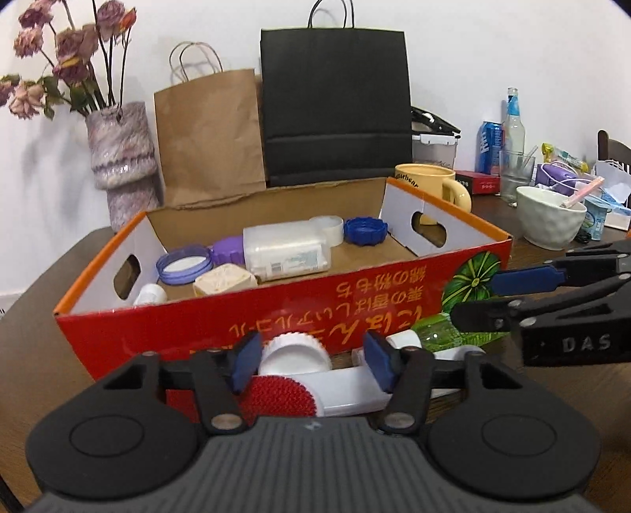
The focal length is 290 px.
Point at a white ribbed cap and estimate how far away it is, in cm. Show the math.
Pixel: (294, 355)
Edges: (292, 332), (295, 374)
Apparent size = sqrt((295 - 292)^2 + (374 - 332)^2) = 42 px
Real size ≈ 2.4 cm
Depth = focal length * real size / apparent size = 290 * 2.4 / 42 = 16.6 cm
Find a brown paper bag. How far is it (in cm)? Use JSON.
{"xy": [208, 133], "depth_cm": 46.8}
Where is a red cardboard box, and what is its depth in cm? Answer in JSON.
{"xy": [196, 327], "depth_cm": 15.4}
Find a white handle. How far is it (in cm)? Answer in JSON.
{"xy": [351, 390], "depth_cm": 14.6}
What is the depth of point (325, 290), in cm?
16.4
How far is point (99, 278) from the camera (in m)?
0.195
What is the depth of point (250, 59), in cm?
46.8
